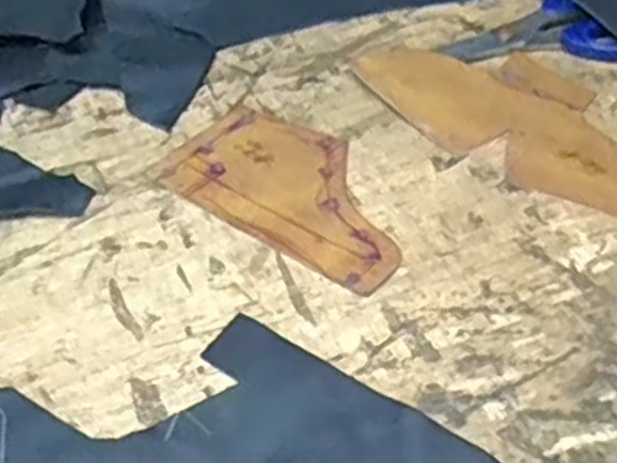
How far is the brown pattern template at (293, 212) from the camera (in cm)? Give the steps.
Endpoints: (184, 143), (400, 263)
Real span ≈ 12.8 cm
Span in the image = sqrt((400 - 184)^2 + (263 - 143)^2) = 247 px
Focal length ≈ 880 px
Distance from the camera = focal length * real span / span in the image = 880 * 12.8 / 247 = 45.6 cm
